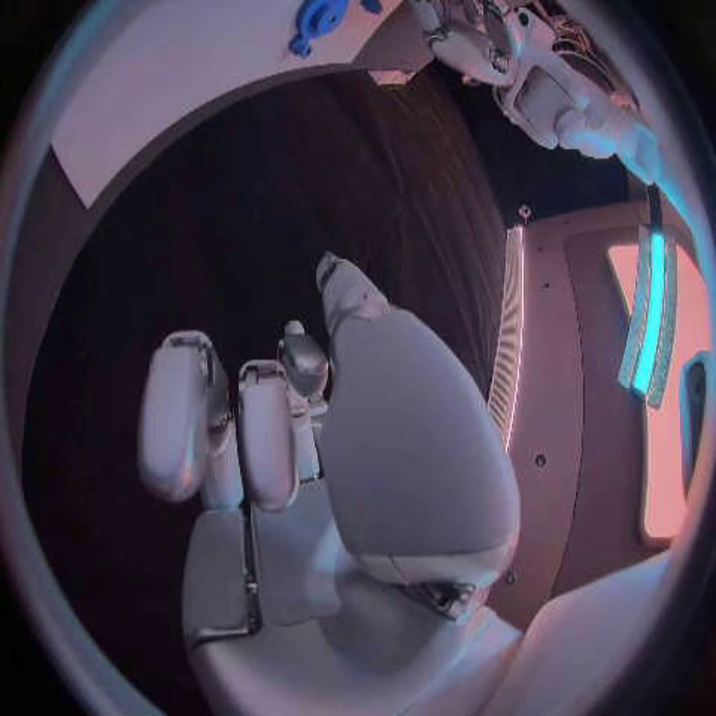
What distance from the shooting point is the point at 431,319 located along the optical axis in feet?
3.292
